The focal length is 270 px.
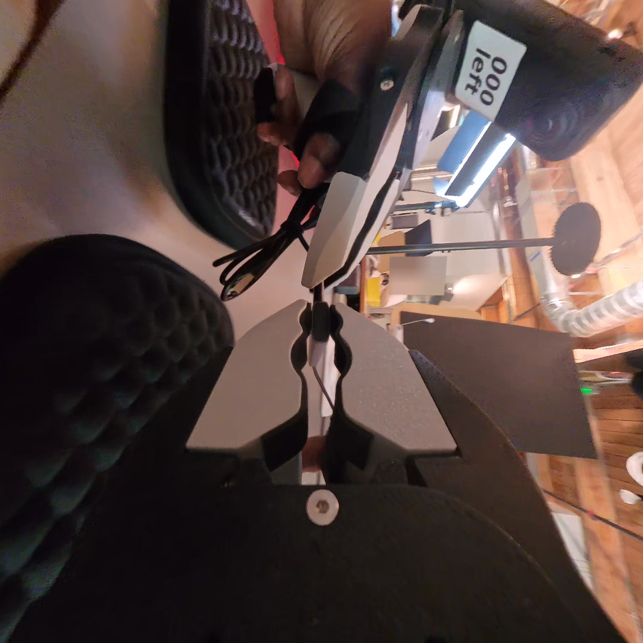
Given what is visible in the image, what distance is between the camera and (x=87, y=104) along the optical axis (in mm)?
113

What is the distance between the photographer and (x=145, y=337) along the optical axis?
121mm

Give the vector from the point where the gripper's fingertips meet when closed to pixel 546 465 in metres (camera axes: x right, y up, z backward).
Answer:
(3.601, -2.306, -4.174)

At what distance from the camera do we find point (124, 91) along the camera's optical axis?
12.9cm

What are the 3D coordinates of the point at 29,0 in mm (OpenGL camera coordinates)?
(-100, 110, -93)

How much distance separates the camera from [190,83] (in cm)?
15.3

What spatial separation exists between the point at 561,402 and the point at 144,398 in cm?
81.0

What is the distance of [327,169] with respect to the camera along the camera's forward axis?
13.3 cm

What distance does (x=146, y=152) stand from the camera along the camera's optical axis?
0.464 feet

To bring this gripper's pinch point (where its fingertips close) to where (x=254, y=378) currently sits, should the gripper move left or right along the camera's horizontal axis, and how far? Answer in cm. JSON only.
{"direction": "left", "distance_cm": 2.0}

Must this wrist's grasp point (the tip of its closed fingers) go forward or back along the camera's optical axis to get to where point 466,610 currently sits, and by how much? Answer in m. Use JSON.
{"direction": "back", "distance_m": 0.106}

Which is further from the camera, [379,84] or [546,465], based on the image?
[546,465]

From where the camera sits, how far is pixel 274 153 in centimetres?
25.5

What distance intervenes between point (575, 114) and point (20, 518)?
0.862 ft

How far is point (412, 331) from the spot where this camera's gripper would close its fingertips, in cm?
53.2

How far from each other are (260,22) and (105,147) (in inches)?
10.10

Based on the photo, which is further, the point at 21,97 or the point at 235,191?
the point at 235,191

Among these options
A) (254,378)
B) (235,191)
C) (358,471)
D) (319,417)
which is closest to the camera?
(254,378)

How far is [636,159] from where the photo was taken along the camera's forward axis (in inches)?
112.35

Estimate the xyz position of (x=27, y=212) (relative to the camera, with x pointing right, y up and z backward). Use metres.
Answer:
(-0.103, 0.038, -0.095)

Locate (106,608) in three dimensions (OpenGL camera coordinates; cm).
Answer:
(-3.1, -4.1, -3.9)

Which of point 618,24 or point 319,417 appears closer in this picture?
point 319,417

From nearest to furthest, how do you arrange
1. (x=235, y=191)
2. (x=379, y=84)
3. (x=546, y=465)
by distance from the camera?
1. (x=379, y=84)
2. (x=235, y=191)
3. (x=546, y=465)

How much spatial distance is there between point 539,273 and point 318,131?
406.1 cm

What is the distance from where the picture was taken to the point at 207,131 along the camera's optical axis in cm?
16.0

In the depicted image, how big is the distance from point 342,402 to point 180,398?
46 millimetres

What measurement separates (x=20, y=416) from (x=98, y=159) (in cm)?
10.6
